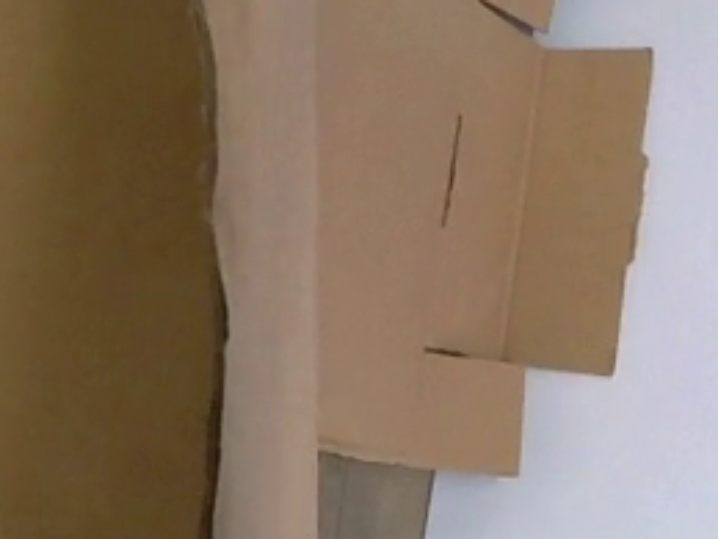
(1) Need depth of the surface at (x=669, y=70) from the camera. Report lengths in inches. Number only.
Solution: 23.2
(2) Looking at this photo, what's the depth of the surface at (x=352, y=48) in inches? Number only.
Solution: 18.4
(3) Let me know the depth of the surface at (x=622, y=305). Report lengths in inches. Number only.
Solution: 22.5
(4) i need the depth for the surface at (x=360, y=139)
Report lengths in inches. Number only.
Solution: 18.7
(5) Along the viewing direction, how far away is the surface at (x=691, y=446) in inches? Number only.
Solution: 21.2
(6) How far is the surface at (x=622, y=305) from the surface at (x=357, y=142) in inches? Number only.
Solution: 7.1
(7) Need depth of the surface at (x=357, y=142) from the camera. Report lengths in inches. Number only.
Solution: 18.7
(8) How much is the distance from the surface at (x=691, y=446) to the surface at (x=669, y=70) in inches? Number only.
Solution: 7.7
